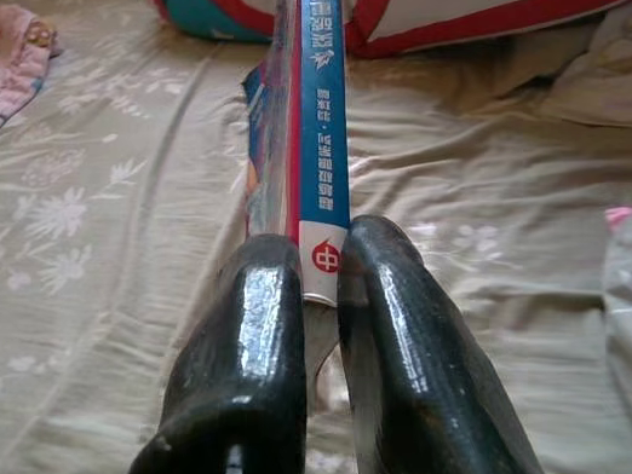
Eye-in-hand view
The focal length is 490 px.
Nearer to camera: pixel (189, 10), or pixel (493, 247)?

pixel (493, 247)

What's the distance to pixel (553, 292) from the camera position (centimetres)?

47.9

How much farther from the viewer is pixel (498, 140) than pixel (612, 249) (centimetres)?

21.0

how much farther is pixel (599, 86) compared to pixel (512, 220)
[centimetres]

9.1

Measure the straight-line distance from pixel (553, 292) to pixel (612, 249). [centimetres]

6.6

